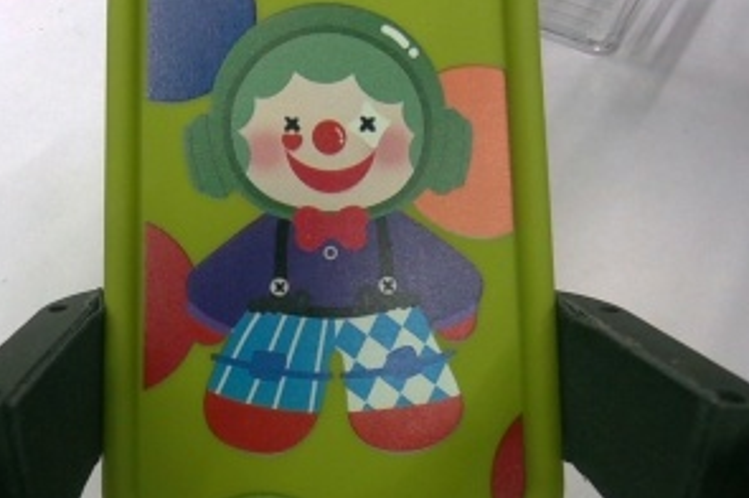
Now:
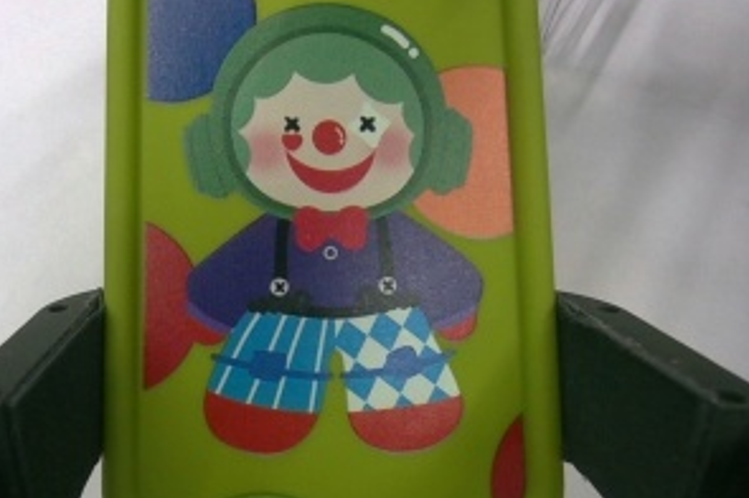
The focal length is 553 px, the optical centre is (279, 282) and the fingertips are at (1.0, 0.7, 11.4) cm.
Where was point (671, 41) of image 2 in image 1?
[745, 38]
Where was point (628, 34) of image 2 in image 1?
[702, 31]
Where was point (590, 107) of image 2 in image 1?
[663, 103]
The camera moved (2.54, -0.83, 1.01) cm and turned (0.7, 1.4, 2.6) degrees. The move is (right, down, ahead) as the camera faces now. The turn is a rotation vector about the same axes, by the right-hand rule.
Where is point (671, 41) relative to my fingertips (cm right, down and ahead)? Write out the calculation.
Match in image 1: (745, 38)
Lens distortion: small
With the camera's turn undone = (745, 38) rotated by (-0.7, -1.4, -2.6) degrees = (709, 31)
Disparity in x = 709 − 671 = 38 px
Pixels from centre = 709 − 279 = 430 px
Depth = (focal length × move right − pixels from centre × move ahead) ÷ disparity = (553 × 2.54 − 430 × 1.01) ÷ 38 = (1404.62 − 434.3) ÷ 38 = 970.32 ÷ 38 = 25.5 cm
Right of the camera ≈ 18.3 cm
Down from the camera ≈ -11.2 cm
From the fingertips = (right, down, depth) − fingertips = (18.3, -11.2, 25.5) − (1.0, 0.7, 11.4) = (17.3, -11.9, 14.1) cm
Between the fingers? no
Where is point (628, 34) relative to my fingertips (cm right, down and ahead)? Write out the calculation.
Match in image 1: (702, 31)
Lens distortion: small
With the camera's turn undone = (702, 31) rotated by (-0.7, -1.4, -2.6) degrees = (667, 25)
Disparity in x = 667 − 628 = 39 px
Pixels from centre = 667 − 279 = 388 px
Depth = (focal length × move right − pixels from centre × move ahead) ÷ disparity = (553 × 2.54 − 388 × 1.01) ÷ 39 = (1404.62 − 391.88) ÷ 39 = 1012.74 ÷ 39 = 26.0 cm
Right of the camera ≈ 16.6 cm
Down from the camera ≈ -11.8 cm
From the fingertips = (right, down, depth) − fingertips = (16.6, -11.8, 26.0) − (1.0, 0.7, 11.4) = (15.6, -12.5, 14.6) cm
Between the fingers? no
